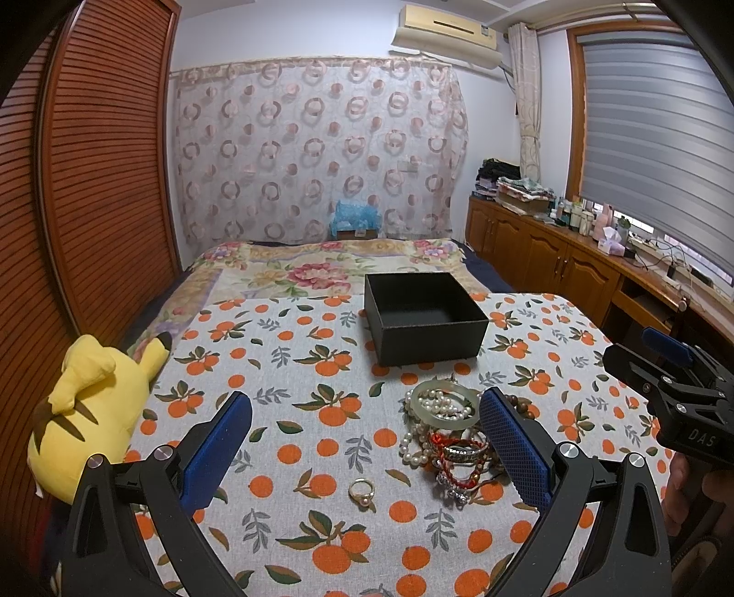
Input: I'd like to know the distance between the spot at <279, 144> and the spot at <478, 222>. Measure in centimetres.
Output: 169
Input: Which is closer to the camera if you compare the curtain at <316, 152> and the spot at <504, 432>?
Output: spot at <504, 432>
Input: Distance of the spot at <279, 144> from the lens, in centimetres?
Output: 174
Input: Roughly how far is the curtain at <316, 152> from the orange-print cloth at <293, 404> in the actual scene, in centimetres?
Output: 204
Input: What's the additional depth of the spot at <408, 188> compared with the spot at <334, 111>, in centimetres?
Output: 39
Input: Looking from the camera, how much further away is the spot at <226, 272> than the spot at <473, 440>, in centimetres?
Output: 91
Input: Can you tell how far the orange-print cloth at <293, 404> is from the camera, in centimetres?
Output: 27
